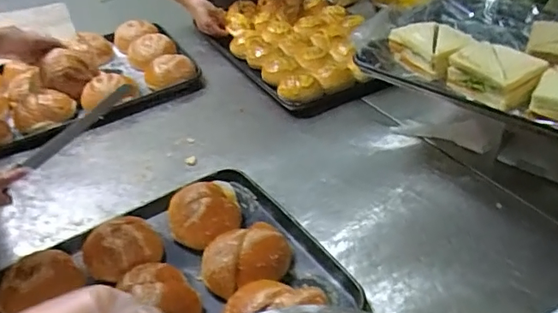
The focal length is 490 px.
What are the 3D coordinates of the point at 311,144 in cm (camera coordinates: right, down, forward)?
(6.7, -2.6, 101.3)

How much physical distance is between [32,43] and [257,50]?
54.0 cm

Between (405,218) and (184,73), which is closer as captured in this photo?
(405,218)

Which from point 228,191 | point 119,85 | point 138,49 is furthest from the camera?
point 138,49

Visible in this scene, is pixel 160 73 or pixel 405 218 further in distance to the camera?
pixel 160 73

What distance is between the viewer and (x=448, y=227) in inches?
31.24

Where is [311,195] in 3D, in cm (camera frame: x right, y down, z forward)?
(5.9, 7.2, 89.9)

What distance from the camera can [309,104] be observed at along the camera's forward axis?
109.9cm

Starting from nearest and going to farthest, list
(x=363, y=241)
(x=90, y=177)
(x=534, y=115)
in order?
(x=534, y=115) < (x=363, y=241) < (x=90, y=177)

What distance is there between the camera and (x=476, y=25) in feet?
3.188

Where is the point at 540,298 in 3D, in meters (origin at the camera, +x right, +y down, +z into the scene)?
(0.359, 0.196, 0.672)

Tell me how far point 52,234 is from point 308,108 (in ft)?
1.902

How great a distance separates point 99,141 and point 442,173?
740 millimetres

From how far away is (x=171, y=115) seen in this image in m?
1.160

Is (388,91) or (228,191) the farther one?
(388,91)

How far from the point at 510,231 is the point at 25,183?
0.926 meters

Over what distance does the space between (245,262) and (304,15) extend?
934mm

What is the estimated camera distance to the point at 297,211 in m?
0.872

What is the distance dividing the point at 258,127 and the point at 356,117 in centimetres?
21.7

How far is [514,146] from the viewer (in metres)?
0.901

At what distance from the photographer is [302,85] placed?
3.620 feet

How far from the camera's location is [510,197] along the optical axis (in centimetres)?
83.1

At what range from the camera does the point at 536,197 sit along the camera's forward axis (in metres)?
0.960
